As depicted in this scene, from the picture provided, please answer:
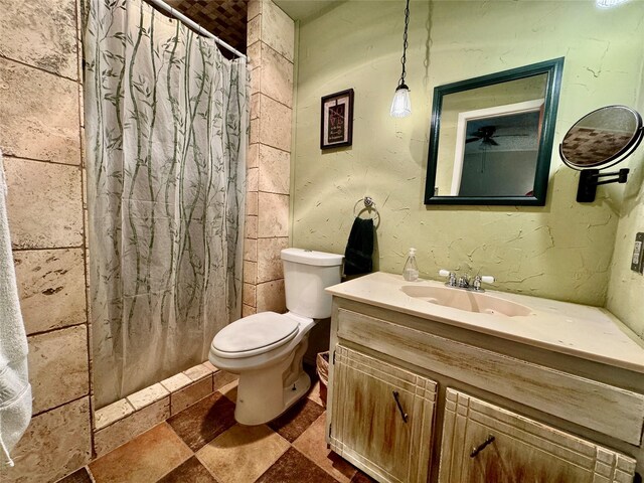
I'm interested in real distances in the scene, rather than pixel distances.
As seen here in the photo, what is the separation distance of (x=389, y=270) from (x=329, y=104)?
42.5 inches

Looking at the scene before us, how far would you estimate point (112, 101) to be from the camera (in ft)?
3.54

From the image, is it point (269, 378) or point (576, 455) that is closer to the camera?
point (576, 455)

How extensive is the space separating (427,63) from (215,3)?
53.3 inches

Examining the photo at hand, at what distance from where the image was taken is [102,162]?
105 centimetres

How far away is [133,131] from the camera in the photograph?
1.14 m

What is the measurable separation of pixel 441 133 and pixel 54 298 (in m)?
1.71

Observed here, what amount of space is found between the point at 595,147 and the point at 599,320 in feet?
1.92

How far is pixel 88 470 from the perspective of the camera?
1006mm

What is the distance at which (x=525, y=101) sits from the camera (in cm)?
104

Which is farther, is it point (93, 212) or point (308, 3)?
point (308, 3)

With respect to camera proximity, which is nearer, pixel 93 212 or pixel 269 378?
pixel 93 212

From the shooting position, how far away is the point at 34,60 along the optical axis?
2.68 feet

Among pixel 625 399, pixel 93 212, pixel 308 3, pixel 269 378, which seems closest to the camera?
pixel 625 399

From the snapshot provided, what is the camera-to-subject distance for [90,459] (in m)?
1.03

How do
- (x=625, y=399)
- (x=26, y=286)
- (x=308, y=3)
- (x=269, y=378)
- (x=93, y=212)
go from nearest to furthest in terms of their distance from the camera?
(x=625, y=399) < (x=26, y=286) < (x=93, y=212) < (x=269, y=378) < (x=308, y=3)

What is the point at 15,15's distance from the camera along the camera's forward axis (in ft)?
2.54

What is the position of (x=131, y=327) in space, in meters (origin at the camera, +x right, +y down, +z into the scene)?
(-0.92, 0.41, 1.22)

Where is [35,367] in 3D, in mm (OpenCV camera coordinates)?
(-983, 434, 869)

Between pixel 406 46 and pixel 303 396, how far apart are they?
1987 millimetres

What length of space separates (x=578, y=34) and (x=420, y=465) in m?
1.65

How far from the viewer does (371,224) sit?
1412mm

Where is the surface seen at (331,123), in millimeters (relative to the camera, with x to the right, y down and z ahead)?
(59, -731, 1563)
